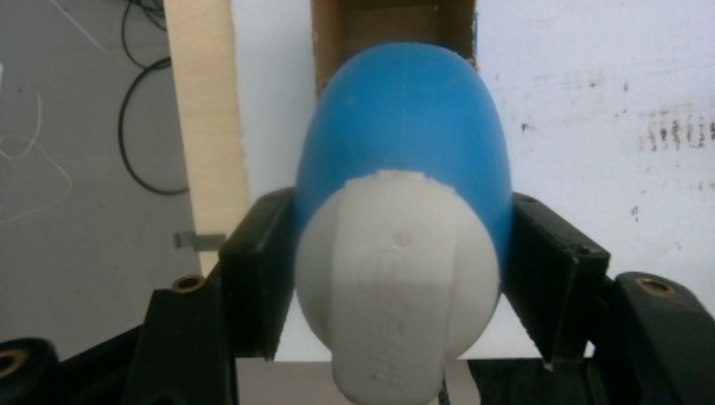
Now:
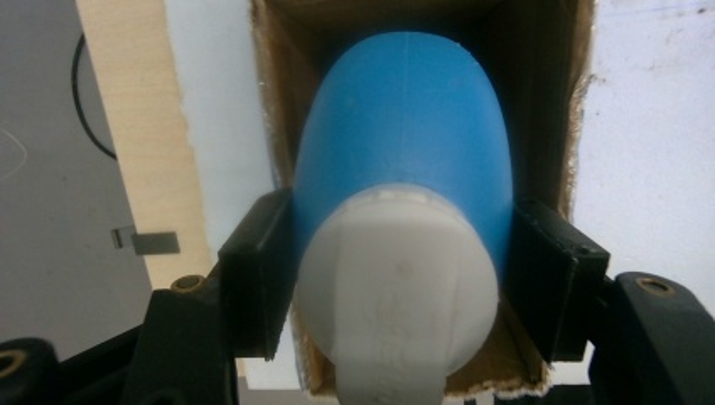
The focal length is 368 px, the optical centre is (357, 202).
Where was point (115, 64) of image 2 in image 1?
[195, 111]
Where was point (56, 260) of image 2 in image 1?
[84, 281]
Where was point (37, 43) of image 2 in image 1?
[94, 91]
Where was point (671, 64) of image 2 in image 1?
[577, 119]
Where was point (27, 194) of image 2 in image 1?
[67, 220]
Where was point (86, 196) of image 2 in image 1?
[119, 223]
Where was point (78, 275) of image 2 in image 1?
[103, 296]
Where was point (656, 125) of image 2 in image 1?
[572, 159]
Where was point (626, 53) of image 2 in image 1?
[547, 110]
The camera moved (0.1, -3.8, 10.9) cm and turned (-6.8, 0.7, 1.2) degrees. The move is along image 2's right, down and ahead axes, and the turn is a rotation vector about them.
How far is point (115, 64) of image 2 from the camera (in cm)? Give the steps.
In image 1: (195, 111)
Lens distortion: small
Corrected for the turn = (195, 111) rotated by (6.8, -0.7, -1.2) degrees = (181, 66)
Parallax in x = 181 - 115 = 66 px
Pixels from centre = 181 - 357 = -176 px
Depth = (focal length · move right - pixels from centre · move ahead) / parallax = (368 · 0.1 - (-176) · 10.9) / 66 = (36.8 - (-1918.4)) / 66 = 1955.2 / 66 = 29.6 cm
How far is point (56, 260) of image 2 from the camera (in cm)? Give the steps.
In image 1: (84, 281)
Lens distortion: small
Corrected for the turn = (84, 281) rotated by (6.8, -0.7, -1.2) degrees = (84, 242)
Parallax in x = 84 - 56 = 28 px
Pixels from centre = 84 - 357 = -273 px
Depth = (focal length · move right - pixels from centre · move ahead) / parallax = (368 · 0.1 - (-273) · 10.9) / 28 = (36.8 - (-2975.7)) / 28 = 3012.5 / 28 = 107.6 cm
